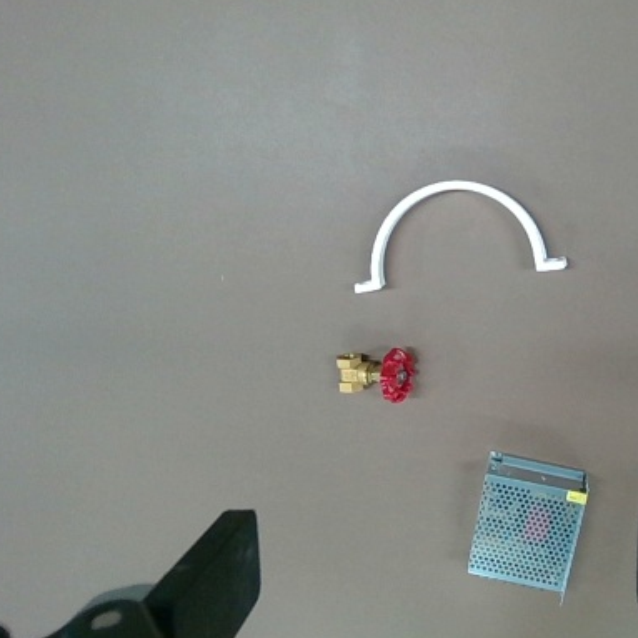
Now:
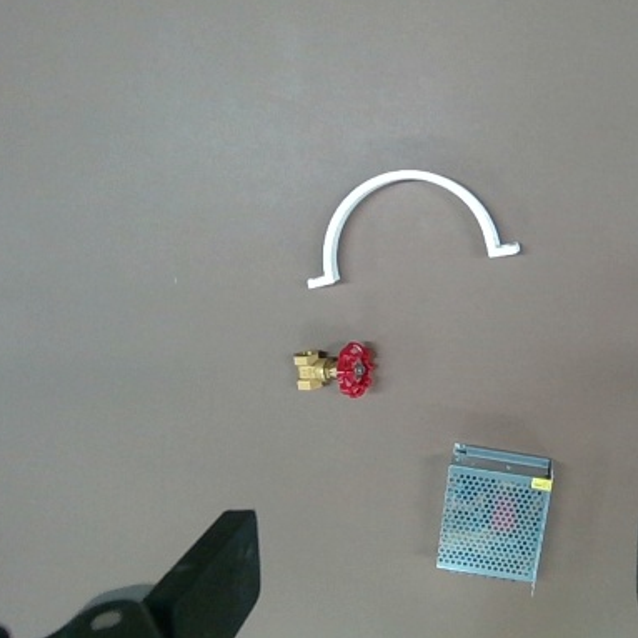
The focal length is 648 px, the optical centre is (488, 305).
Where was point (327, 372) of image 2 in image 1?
[369, 376]
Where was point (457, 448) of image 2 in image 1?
[493, 457]
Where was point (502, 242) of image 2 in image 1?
[549, 256]
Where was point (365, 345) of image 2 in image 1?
[408, 351]
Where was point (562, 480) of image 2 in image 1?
[596, 494]
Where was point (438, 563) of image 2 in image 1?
[470, 569]
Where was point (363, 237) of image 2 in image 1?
[411, 245]
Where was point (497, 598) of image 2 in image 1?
[525, 606]
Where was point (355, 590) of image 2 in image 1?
[385, 590]
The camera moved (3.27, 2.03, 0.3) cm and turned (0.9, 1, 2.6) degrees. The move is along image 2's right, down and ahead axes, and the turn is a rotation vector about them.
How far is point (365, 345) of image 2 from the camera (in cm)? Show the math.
In image 1: (408, 351)
Lens distortion: small
With the camera's turn undone = (408, 351) rotated by (-0.9, -1, -2.6) degrees = (399, 365)
Shift in x = 399 - 365 = 34 px
Pixels from centre = 399 - 488 = -89 px
Depth = (focal length * move right - pixels from centre * move ahead) / shift = (648 * 3.27 - (-89) * 0.3) / 34 = (2118.96 - (-26.7)) / 34 = 2145.66 / 34 = 63.1 cm
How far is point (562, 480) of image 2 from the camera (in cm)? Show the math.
In image 1: (596, 494)
Lens distortion: small
With the camera's turn undone = (596, 494) rotated by (-0.9, -1, -2.6) degrees = (594, 500)
Shift in x = 594 - 562 = 32 px
Pixels from centre = 594 - 488 = 106 px
Depth = (focal length * move right - pixels from centre * move ahead) / shift = (648 * 3.27 - 106 * 0.3) / 32 = (2118.96 - 31.8) / 32 = 2087.16 / 32 = 65.2 cm
